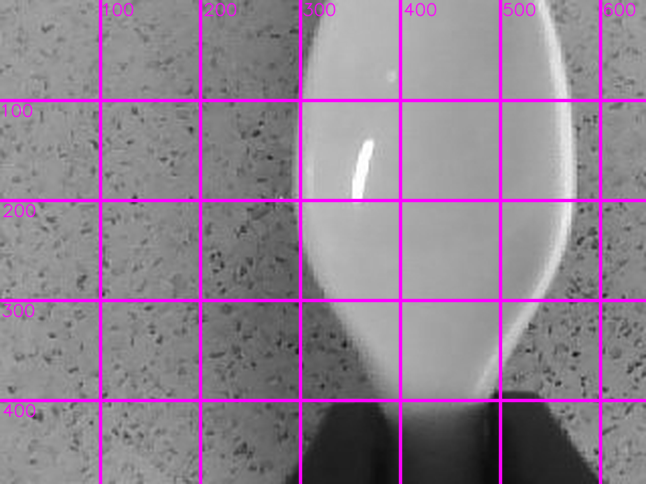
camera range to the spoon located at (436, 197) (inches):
4.9
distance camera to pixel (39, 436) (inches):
10.7
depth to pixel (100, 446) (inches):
10.5
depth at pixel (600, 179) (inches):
10.7
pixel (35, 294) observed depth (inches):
11.1
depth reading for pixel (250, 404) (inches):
10.4
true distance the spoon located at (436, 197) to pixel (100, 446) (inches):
6.7
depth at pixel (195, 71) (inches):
11.7
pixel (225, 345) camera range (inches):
10.7
